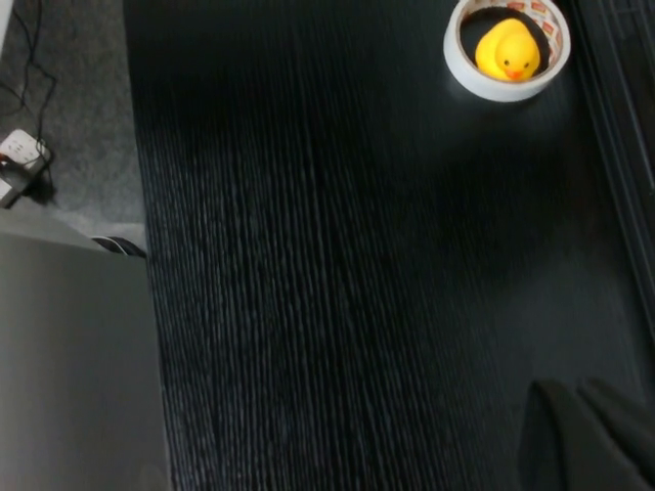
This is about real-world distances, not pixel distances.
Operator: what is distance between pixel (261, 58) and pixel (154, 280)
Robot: about 189 mm
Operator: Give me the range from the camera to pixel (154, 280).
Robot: about 440 mm
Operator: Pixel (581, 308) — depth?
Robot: about 450 mm
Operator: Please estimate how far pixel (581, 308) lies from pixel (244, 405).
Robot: about 250 mm
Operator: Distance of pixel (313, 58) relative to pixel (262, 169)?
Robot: about 98 mm
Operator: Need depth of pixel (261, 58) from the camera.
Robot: about 481 mm
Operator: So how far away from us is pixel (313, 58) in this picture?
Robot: about 482 mm
